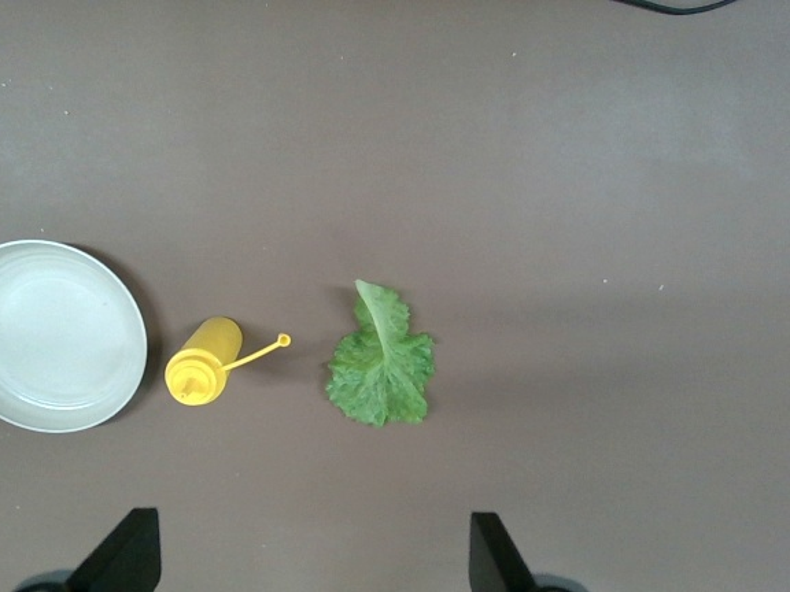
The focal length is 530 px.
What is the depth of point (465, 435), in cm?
60.0
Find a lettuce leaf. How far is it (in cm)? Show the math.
Pixel: (383, 363)
Edge pixels: (368, 424), (400, 300)
Size in the image = sqrt((400 - 368)^2 + (424 - 300)^2) = 128 px
Real size ≈ 13.9 cm
Distance = focal length * real size / size in the image = 530 * 13.9 / 128 = 57.6 cm
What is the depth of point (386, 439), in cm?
59.6
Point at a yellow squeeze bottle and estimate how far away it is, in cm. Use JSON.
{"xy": [196, 370], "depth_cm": 41.1}
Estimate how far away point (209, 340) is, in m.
0.464
